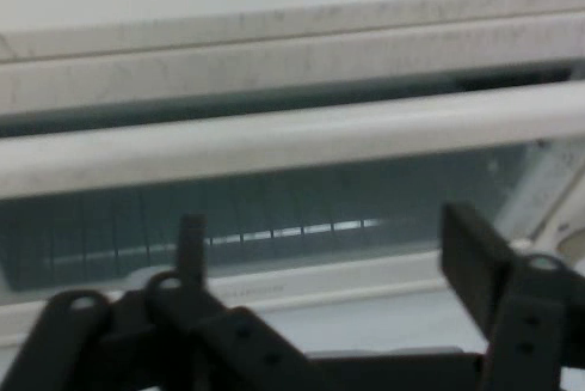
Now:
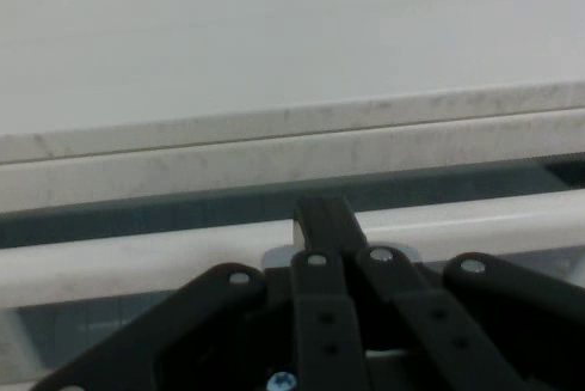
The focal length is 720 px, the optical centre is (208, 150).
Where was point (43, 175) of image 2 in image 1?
[8, 78]
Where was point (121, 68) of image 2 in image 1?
out of view
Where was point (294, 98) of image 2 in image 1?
[250, 4]
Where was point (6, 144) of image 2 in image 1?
out of view
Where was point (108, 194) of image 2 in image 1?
[71, 100]
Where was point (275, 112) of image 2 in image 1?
[231, 17]
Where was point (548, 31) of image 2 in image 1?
out of view
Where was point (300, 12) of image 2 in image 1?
out of view
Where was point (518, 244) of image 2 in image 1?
[456, 138]
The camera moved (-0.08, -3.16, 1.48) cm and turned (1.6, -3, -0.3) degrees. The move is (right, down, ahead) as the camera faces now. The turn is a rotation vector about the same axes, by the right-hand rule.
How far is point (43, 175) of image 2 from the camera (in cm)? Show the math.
In image 1: (8, 78)
Lens distortion: small
With the camera's turn undone = (8, 78) rotated by (-1.6, 3, 0.3) degrees = (49, 98)
Shift in y = 98 - 175 = -77 px
Pixels from centre = 98 - 150 = -52 px
Depth = (focal length * move down - pixels from centre * move ahead) / shift = (720 * (-3.16) - (-52) * 1.48) / (-77) = (-2275.2 - (-76.96)) / (-77) = -2198.24 / (-77) = 28.5 cm
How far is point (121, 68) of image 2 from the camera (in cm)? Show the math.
In image 1: out of view, so can't triangulate
Estimated depth ~ 29.7 cm
